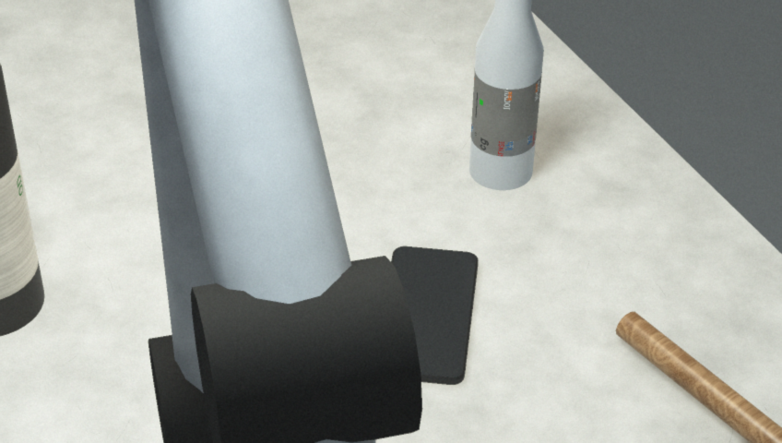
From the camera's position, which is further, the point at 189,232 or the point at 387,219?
the point at 387,219

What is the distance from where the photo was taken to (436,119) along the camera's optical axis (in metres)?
1.490

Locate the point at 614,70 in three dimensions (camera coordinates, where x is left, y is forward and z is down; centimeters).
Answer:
(-44.1, 299.5, -29.7)

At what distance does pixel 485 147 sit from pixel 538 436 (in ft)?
1.018

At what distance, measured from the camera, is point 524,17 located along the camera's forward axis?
1.305 meters

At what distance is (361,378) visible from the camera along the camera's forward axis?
70.1cm

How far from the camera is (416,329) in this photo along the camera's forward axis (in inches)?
49.48

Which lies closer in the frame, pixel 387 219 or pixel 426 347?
pixel 426 347

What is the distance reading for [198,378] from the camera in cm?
97.0

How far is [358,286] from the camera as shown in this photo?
71.7cm

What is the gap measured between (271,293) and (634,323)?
1.945ft

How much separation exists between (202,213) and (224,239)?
0.069ft

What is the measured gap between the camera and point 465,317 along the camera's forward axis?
1269 millimetres

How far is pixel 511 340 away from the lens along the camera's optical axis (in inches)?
49.63

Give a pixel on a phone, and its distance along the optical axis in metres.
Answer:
[439, 307], 1.277 metres

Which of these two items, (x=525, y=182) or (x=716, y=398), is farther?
(x=525, y=182)

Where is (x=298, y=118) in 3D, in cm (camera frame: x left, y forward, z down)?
(4.4, 72.5, -4.9)

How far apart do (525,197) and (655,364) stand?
24.0 centimetres
